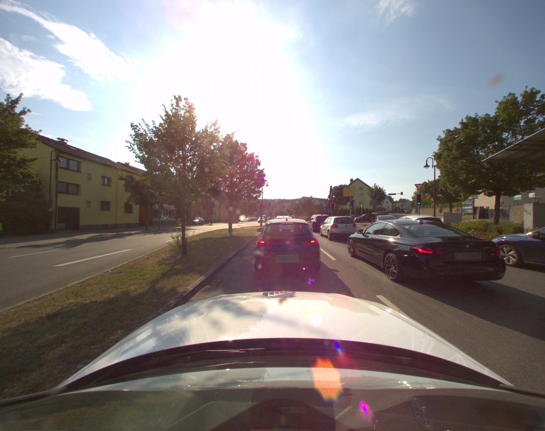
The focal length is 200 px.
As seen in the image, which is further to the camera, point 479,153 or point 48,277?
point 479,153

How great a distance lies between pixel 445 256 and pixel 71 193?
28.0 m

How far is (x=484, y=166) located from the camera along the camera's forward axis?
1443 cm

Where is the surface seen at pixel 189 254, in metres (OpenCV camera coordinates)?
(-3.17, 1.45, 7.47)

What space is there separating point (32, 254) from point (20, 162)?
6.95m

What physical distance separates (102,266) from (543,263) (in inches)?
474

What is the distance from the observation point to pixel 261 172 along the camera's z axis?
16863 millimetres

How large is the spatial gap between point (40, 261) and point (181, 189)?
19.6 feet

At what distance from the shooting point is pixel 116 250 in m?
9.43

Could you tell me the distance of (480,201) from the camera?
137ft

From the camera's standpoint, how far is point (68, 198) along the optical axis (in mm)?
18621

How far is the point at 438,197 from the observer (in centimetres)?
2385

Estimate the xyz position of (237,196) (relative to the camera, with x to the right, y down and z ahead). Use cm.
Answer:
(-308, -141, 1622)

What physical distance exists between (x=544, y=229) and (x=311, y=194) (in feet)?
190

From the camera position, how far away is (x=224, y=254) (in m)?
7.50

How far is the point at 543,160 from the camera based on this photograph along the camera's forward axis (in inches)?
407

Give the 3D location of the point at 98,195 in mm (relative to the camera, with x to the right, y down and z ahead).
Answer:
(-19013, -1945, 21805)

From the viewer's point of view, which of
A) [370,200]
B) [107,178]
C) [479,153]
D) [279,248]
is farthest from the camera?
[370,200]

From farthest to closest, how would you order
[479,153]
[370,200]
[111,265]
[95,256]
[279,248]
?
[370,200] > [479,153] > [95,256] > [111,265] > [279,248]

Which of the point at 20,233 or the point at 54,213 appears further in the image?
the point at 54,213

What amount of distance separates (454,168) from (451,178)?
3.01 ft

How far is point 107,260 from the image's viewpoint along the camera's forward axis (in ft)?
23.9
